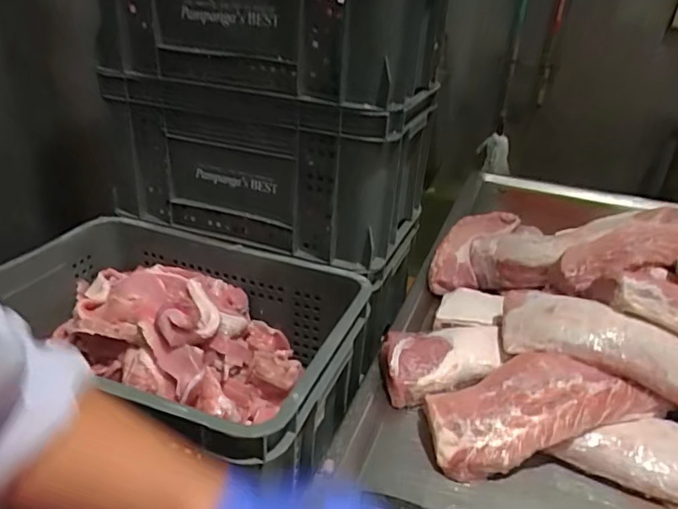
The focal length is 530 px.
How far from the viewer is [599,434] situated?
723 mm

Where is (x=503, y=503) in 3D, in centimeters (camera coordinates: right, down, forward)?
(21.2, 32.0, 67.8)

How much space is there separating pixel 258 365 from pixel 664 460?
0.578 meters

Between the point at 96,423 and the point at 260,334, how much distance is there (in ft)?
1.574

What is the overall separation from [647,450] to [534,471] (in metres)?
0.153

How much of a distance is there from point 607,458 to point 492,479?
0.530ft

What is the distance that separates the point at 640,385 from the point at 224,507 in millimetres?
643

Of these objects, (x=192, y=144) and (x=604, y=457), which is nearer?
(x=604, y=457)

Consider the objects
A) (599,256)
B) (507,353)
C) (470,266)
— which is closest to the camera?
(507,353)

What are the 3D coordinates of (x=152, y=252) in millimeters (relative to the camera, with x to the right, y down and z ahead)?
(-323, -4, 914)

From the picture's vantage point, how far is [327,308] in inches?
32.93

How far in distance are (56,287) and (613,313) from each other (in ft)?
2.915

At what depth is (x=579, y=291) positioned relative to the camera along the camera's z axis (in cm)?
90.1

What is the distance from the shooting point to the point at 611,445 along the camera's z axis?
28.35 inches

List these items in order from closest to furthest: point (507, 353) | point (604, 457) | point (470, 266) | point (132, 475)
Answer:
point (132, 475), point (604, 457), point (507, 353), point (470, 266)

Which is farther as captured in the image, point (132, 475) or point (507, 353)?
point (507, 353)

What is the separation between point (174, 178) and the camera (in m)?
0.869

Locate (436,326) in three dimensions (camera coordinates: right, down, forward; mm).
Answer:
(176, 129, 952)

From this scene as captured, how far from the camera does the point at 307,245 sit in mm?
864

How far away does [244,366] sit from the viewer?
0.775 metres

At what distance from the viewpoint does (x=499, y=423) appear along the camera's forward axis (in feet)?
2.328

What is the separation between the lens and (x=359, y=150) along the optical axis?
0.731 metres
